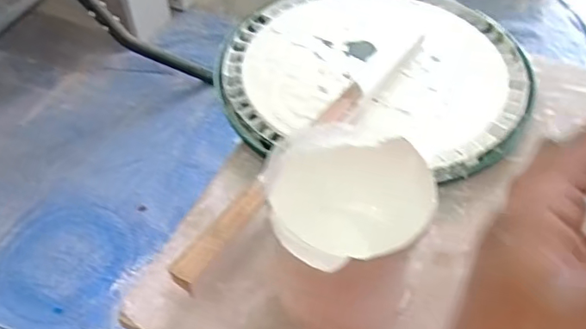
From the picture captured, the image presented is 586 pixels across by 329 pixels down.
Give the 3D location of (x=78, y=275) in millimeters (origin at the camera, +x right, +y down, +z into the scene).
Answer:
(-391, 202, 1003)

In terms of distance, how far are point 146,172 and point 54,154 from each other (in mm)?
222

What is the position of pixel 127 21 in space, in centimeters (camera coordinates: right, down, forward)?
(-40.7, -35.2, 135.0)

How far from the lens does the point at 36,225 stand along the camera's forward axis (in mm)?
1076

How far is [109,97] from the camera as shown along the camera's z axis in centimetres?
132.4

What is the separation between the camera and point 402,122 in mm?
486

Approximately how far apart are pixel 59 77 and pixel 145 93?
0.232m

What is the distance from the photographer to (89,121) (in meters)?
1.280

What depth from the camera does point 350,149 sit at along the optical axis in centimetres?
34.6

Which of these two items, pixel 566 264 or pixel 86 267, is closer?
pixel 566 264

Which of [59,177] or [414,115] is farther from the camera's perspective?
[59,177]

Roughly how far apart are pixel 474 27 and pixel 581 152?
401 millimetres

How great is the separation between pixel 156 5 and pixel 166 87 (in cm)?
24.7

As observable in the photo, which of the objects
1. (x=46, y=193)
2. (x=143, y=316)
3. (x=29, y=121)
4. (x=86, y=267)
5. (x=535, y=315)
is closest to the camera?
(x=535, y=315)

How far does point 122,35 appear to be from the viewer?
1166mm

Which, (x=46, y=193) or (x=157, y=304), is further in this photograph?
(x=46, y=193)

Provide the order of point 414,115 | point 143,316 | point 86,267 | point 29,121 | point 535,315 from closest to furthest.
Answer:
point 535,315, point 143,316, point 414,115, point 86,267, point 29,121

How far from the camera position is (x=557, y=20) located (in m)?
1.482

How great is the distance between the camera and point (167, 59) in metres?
1.291

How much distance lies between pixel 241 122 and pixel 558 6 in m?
1.346

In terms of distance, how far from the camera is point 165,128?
1.243 meters

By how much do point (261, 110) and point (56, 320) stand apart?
0.659 meters

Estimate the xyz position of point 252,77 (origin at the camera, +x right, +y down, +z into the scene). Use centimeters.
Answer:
(-3.9, -8.5, 53.2)
